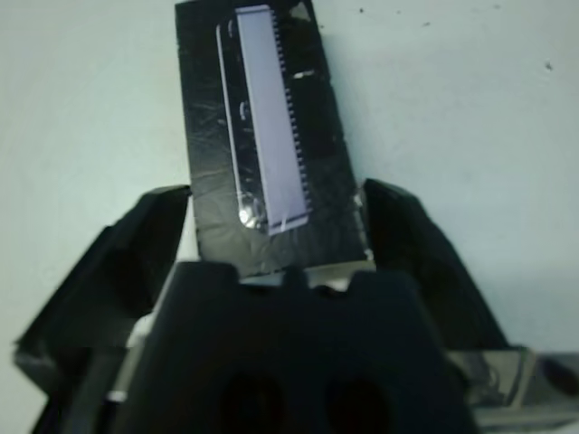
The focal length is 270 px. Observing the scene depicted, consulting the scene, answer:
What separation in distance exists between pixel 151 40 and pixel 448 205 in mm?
147

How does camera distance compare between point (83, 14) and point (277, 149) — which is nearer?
point (277, 149)

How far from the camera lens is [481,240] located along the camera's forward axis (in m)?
0.098

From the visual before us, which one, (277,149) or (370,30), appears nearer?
(277,149)

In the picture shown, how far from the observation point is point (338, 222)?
0.087 metres

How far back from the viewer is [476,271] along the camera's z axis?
9.7 centimetres

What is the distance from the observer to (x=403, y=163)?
0.344 feet

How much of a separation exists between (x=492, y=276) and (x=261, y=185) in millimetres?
90

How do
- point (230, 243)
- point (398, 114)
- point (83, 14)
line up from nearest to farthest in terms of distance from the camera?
point (230, 243)
point (398, 114)
point (83, 14)

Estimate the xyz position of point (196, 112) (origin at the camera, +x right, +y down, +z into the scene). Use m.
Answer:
(-0.028, -0.038, 0.096)

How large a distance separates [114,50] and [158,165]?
0.063 meters

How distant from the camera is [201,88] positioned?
0.097 meters

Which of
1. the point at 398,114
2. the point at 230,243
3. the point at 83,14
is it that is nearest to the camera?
the point at 230,243

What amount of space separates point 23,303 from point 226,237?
3.87 inches

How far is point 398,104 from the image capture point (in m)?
0.108

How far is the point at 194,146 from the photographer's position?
3.69 inches

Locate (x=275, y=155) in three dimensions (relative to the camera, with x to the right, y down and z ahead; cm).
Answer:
(0.1, -2.2, 9.1)

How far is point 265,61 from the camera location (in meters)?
0.097

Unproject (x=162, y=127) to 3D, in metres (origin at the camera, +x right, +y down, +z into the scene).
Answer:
(-0.048, -0.039, 0.116)

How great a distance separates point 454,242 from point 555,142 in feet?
0.191

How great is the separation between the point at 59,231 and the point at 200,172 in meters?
0.073

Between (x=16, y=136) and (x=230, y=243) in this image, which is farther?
(x=16, y=136)

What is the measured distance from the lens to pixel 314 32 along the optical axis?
0.098 metres
